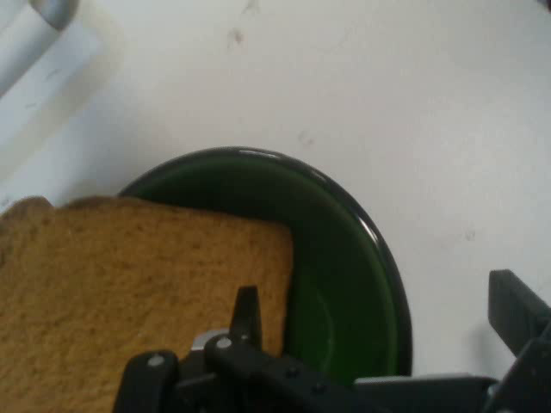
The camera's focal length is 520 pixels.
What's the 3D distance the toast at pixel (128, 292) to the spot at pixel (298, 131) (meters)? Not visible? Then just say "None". 0.119
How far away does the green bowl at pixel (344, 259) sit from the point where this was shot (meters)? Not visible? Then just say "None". 0.225
